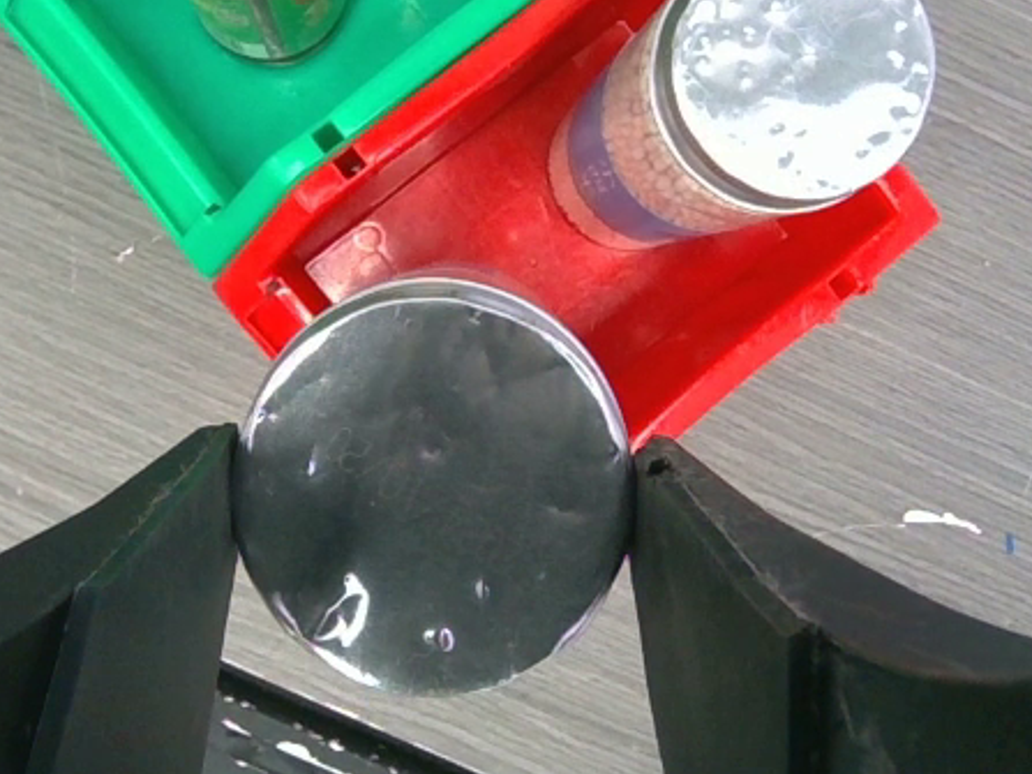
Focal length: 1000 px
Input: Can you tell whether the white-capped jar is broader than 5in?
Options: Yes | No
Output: No
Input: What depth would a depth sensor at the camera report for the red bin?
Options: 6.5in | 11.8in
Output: 11.8in
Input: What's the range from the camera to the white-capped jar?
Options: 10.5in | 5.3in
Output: 5.3in
